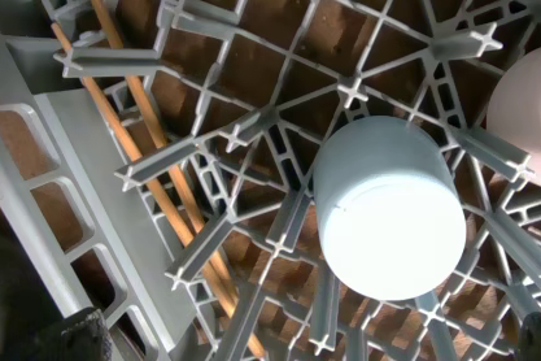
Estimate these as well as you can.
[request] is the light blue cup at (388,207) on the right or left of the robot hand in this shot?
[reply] Right.
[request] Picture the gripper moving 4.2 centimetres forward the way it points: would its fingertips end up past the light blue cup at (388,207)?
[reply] No.
